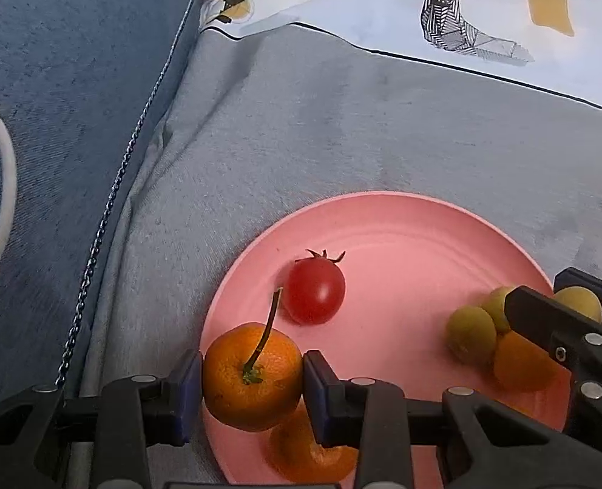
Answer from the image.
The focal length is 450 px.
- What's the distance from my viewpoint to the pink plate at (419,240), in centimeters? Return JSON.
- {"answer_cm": 25.9}
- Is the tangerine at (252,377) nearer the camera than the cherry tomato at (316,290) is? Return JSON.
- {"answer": true}
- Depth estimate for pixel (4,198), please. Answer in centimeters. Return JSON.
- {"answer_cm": 9.3}
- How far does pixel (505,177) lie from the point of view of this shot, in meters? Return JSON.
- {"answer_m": 0.317}
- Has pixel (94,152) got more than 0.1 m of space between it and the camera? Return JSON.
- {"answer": true}
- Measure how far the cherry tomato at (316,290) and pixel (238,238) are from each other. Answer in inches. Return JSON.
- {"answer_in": 2.1}
